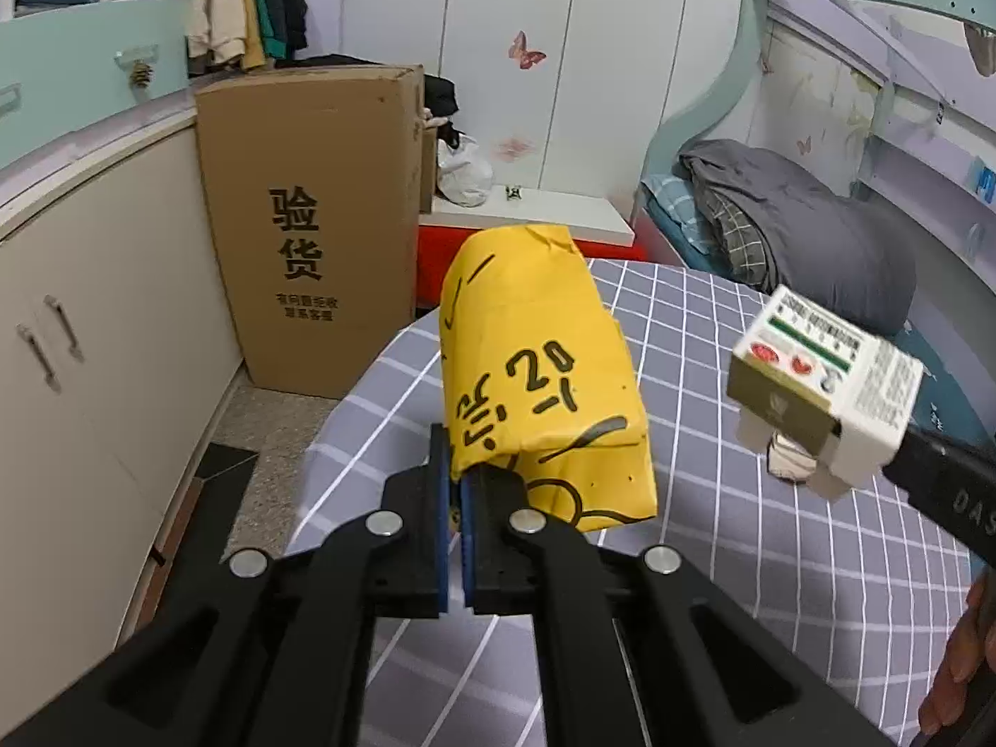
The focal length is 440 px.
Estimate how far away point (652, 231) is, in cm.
135.5
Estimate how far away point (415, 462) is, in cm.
22.2
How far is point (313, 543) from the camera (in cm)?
17.9
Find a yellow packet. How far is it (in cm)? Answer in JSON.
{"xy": [540, 382], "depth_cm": 9.7}
